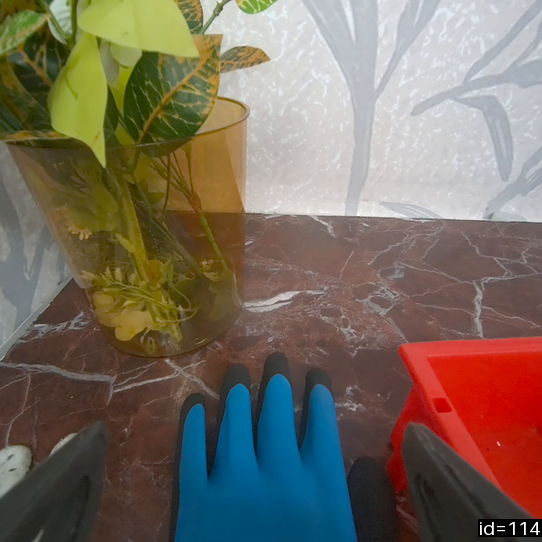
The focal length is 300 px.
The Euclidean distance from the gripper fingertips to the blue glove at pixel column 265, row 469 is 0.092 m.
